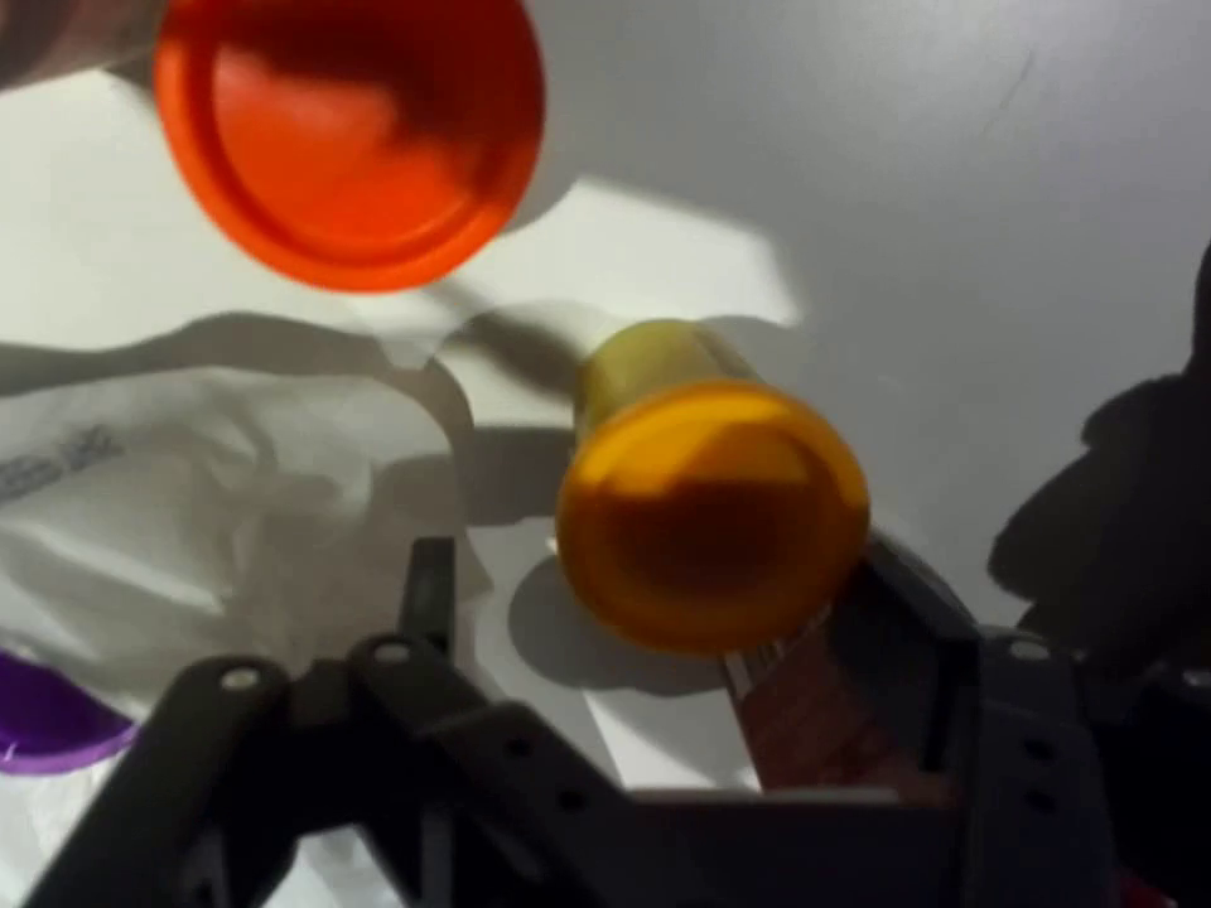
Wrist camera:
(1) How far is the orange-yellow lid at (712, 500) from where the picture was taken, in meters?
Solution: 0.153 m
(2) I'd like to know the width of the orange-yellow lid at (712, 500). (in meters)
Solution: 0.050 m
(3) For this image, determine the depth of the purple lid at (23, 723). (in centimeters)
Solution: 19.6 cm
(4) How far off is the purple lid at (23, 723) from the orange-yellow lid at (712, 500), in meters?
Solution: 0.150 m
